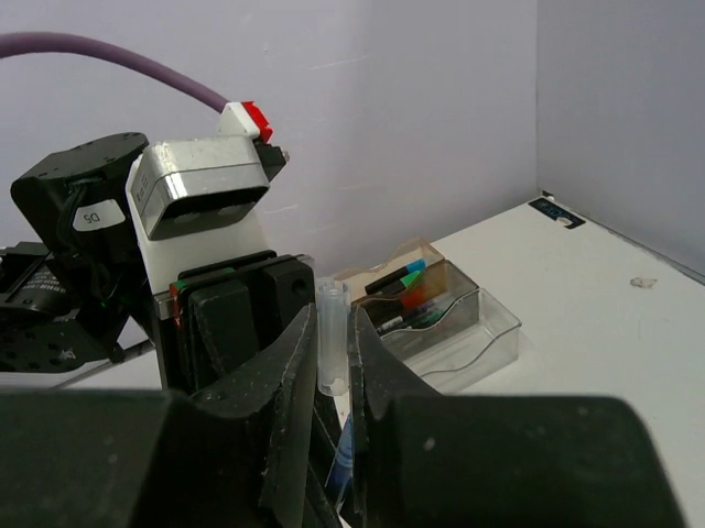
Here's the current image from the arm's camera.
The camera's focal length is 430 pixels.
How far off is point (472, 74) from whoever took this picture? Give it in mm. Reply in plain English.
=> Point (472, 74) has a depth from the camera of 675 mm.
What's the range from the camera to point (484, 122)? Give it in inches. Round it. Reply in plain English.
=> Point (484, 122) sits 29 in from the camera.
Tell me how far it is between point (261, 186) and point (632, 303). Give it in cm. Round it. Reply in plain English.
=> Between point (261, 186) and point (632, 303), the distance is 57 cm.
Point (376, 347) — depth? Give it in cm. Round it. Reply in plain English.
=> Point (376, 347) has a depth from the camera of 11 cm.
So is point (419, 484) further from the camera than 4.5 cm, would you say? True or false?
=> false
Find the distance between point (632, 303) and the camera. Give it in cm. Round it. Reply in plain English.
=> Along the camera's viewing axis, point (632, 303) is 56 cm out.
